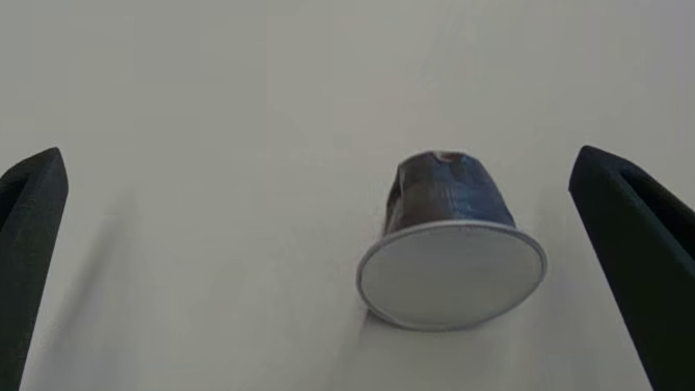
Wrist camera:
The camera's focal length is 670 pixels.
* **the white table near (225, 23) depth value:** 19 cm.
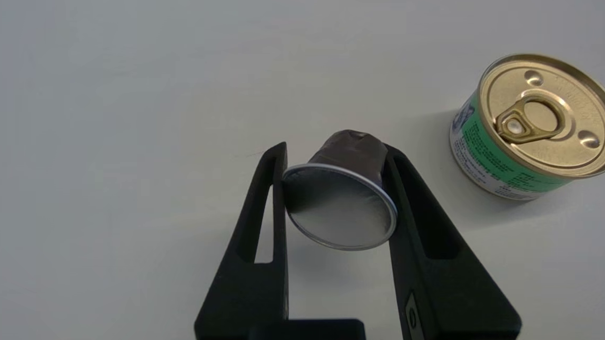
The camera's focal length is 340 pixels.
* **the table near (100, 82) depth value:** 19 cm.
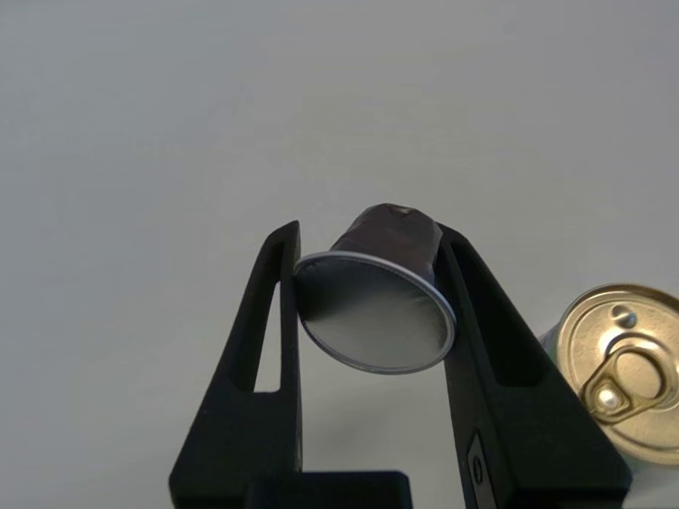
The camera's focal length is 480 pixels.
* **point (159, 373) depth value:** 20 cm.
